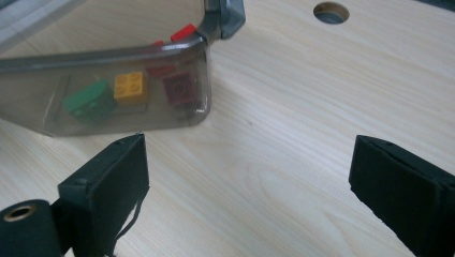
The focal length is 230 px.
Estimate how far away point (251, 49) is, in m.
0.310
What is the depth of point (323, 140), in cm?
24.5
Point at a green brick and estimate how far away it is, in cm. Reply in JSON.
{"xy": [86, 100], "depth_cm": 18.5}
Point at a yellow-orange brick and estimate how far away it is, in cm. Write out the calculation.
Position in the image: (130, 86)
Endpoints: (115, 90), (146, 87)
Size in the image = √((146 − 115)² + (90 − 87)²) = 31 px
Actual size ≈ 2.3 cm
Depth = focal length × actual size / size in the image = 230 × 2.3 / 31 = 17.1 cm
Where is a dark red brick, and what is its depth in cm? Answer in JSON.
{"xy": [182, 87], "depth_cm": 18.3}
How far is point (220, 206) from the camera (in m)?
0.220
